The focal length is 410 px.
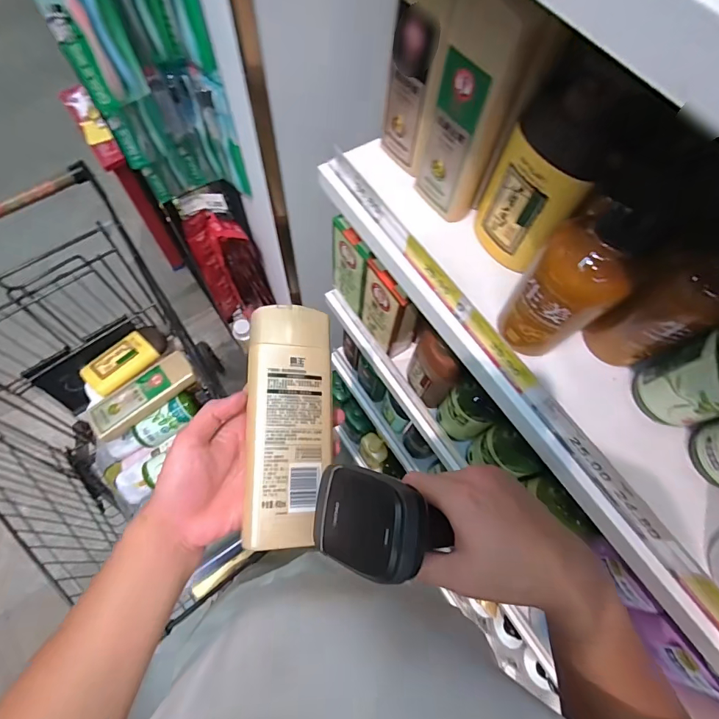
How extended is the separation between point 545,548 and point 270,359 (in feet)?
0.85

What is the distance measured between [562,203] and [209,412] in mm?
355

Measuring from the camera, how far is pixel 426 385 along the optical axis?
649mm

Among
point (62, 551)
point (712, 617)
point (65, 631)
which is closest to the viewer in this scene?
point (65, 631)

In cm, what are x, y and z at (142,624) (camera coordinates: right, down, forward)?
(-16.5, 20.1, 30.9)

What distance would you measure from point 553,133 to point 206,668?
47.2 centimetres

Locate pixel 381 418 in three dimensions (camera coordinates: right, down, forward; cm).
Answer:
(5.3, 14.4, 99.2)

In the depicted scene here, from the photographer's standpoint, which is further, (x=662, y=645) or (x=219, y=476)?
(x=662, y=645)

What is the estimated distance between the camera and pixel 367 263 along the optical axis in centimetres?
59.1

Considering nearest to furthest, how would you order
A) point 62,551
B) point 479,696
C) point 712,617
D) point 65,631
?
point 479,696 < point 65,631 < point 712,617 < point 62,551

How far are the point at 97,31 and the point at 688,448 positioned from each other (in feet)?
2.55

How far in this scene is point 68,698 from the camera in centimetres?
28.1

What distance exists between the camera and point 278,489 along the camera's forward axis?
1.107 ft

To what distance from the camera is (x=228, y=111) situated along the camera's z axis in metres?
0.62

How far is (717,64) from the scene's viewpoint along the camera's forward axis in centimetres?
15.6

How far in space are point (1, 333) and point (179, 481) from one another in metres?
0.65

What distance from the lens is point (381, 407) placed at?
0.98 metres

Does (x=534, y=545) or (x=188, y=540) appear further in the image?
(x=188, y=540)

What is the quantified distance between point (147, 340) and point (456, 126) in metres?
0.75

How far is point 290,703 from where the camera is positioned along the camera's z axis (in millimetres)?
221

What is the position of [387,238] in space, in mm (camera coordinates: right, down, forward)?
(32, -143, 481)

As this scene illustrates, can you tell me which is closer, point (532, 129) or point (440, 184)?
point (532, 129)

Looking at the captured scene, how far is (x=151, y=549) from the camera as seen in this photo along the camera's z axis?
1.052 feet
